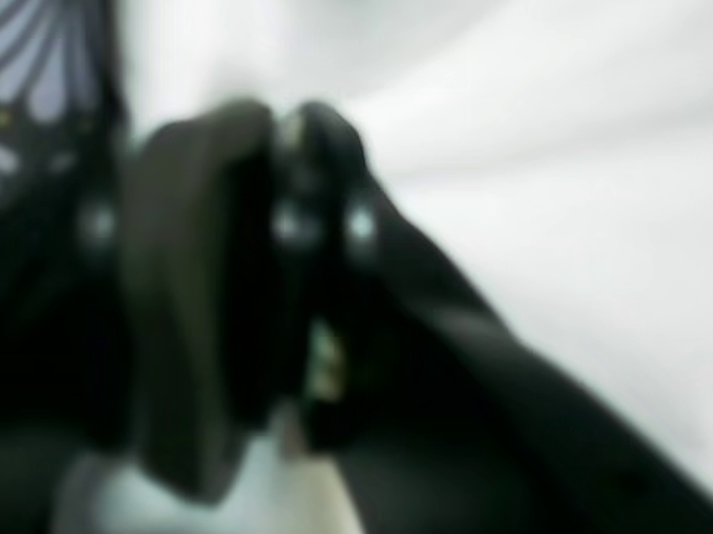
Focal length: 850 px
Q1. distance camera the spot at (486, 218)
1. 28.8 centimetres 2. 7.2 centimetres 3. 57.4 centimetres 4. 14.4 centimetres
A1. 4

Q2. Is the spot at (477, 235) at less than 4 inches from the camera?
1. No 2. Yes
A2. 1

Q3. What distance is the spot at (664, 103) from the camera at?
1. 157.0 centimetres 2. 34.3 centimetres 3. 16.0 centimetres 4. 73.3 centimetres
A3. 3

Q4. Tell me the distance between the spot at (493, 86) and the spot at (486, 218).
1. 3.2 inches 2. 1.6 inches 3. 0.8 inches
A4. 3

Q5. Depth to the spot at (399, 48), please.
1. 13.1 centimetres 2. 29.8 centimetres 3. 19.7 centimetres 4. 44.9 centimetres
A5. 1

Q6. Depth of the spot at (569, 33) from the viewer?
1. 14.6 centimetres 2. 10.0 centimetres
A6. 1

